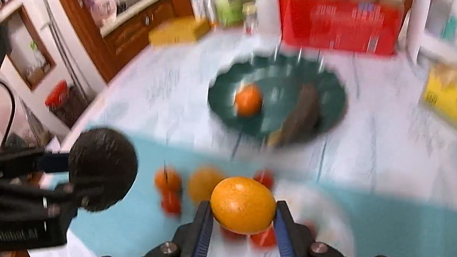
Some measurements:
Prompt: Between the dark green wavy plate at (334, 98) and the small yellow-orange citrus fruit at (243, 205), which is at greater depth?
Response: The dark green wavy plate, by depth.

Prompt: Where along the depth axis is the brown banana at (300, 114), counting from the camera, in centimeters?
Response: The depth is 27.9 cm.

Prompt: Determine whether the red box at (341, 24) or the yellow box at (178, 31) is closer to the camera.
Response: The red box.

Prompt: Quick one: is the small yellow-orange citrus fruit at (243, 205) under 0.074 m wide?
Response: Yes.

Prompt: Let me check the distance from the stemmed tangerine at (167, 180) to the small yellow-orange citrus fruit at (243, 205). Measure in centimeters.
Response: Just about 19.9 cm.

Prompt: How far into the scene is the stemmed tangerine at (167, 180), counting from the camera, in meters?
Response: The camera is 0.274 m from the stemmed tangerine at (167, 180).

